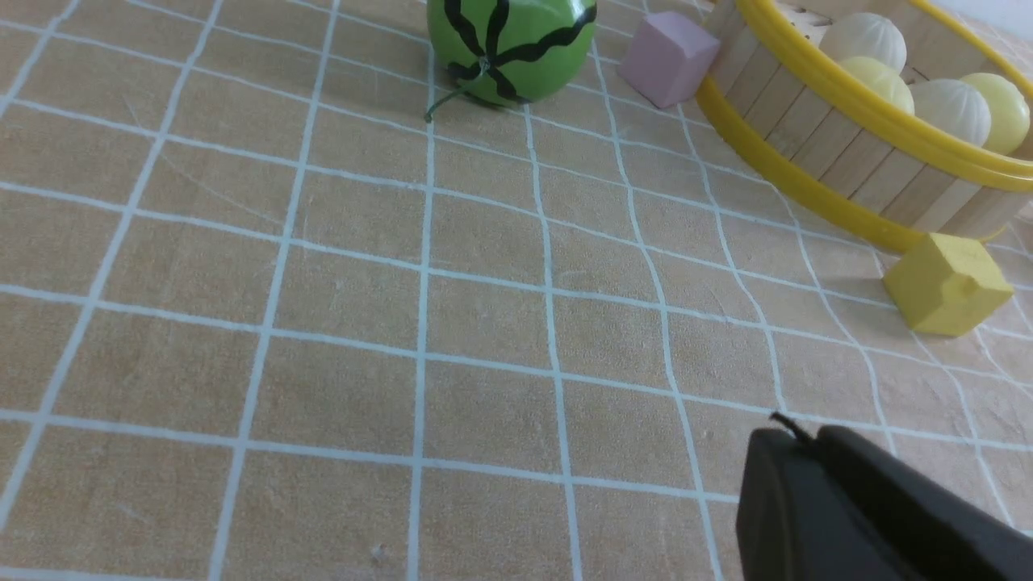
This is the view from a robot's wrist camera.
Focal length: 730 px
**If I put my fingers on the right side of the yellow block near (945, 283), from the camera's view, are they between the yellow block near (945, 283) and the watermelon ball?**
No.

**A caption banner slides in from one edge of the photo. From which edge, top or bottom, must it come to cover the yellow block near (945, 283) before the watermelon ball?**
Bottom.

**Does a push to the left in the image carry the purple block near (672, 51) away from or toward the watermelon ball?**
Toward.

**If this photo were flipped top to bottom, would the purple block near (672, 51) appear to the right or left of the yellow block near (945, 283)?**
Left.

